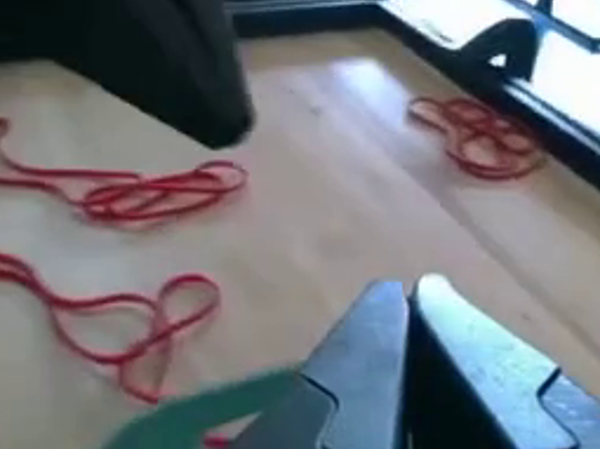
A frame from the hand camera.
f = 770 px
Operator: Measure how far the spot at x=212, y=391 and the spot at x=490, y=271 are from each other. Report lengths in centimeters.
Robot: About 18.5cm, straight-line.
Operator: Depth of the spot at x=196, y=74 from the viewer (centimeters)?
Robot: The camera is 17.9cm from the spot at x=196, y=74.
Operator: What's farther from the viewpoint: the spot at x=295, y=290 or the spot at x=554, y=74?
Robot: The spot at x=554, y=74 is more distant.
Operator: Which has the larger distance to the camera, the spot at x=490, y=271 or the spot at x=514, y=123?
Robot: The spot at x=514, y=123 sits farther back.
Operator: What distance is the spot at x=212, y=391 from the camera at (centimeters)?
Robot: It's 20.1cm away.
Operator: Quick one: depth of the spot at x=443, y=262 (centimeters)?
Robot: Looks like 35.3cm.
